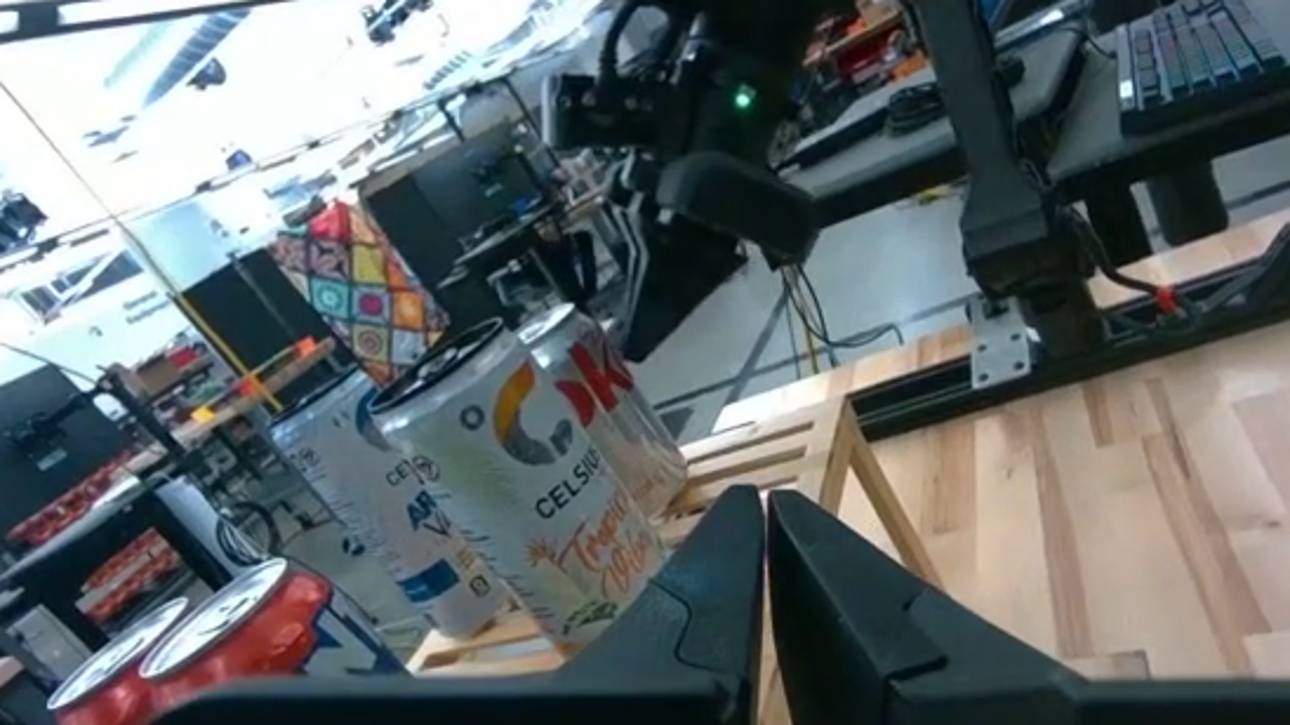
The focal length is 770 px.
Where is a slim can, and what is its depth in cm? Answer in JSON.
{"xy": [361, 474], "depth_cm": 38.6}
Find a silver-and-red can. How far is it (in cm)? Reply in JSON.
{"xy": [276, 627], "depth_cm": 25.1}
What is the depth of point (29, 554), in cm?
264.7
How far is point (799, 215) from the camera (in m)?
0.310
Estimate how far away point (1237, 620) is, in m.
0.388
